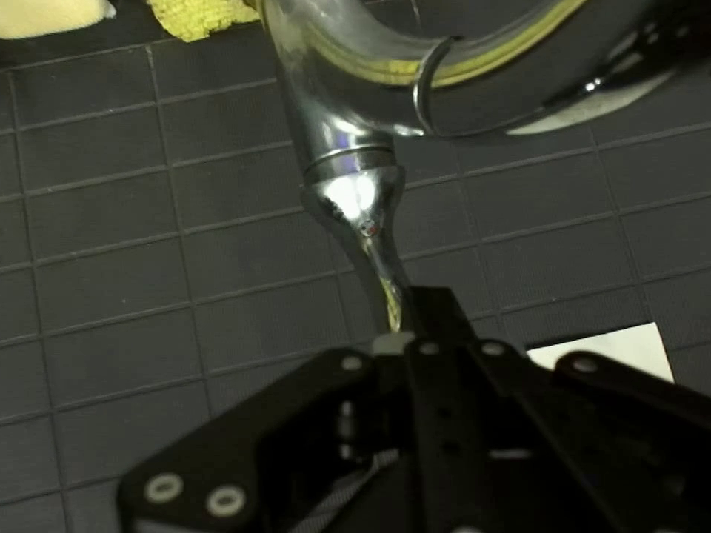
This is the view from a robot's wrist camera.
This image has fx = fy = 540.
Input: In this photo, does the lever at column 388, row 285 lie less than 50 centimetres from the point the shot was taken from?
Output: yes
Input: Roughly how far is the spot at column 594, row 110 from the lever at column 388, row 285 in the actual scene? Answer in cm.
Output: 12.2 centimetres
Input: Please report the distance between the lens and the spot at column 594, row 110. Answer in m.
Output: 0.122 metres
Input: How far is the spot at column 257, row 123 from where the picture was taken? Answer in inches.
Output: 14.7 inches
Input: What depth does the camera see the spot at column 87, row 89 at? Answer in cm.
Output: 36.9 centimetres
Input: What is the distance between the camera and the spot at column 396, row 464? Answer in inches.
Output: 3.7 inches
